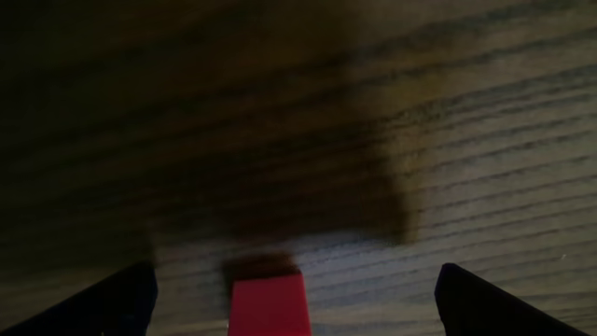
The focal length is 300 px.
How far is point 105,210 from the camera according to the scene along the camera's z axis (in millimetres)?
96

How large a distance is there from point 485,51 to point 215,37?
74 millimetres

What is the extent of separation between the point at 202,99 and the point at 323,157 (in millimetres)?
39

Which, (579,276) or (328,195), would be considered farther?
(579,276)

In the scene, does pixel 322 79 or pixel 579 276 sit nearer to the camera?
pixel 322 79

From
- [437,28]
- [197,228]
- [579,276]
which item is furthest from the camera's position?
[579,276]

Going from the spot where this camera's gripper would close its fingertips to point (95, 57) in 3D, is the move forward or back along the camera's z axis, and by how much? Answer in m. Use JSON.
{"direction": "back", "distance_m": 0.019}

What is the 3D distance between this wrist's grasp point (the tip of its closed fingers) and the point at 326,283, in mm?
24

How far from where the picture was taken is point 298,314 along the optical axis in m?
0.10

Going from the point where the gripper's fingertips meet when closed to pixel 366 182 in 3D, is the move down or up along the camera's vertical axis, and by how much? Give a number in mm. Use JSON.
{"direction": "up", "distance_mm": 31}

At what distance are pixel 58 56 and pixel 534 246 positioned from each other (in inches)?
6.76

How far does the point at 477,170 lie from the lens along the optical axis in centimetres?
10.1

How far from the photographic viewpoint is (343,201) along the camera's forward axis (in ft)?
0.33

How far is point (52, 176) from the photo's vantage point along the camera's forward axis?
90 millimetres

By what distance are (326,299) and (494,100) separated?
90 mm

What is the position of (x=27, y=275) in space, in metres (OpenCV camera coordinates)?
(-0.091, 0.037, 0.103)

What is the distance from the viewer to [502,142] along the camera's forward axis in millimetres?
97

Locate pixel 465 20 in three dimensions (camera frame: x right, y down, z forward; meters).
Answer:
(0.046, -0.040, 0.080)

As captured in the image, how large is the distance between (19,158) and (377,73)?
10.6 cm

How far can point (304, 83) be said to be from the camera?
8.4cm

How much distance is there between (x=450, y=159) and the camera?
3.87 inches

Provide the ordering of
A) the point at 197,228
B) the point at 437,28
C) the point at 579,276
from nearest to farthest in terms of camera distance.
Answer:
the point at 437,28, the point at 197,228, the point at 579,276

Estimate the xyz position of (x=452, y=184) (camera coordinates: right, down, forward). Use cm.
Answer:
(5.5, 0.5, 10.3)

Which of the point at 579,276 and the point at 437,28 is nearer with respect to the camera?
the point at 437,28

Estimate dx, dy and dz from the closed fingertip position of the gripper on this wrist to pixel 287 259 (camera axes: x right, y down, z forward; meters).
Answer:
(-0.002, -0.003, 0.012)

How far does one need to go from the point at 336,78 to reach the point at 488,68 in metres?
0.04

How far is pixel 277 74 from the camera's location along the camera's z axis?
3.24 inches
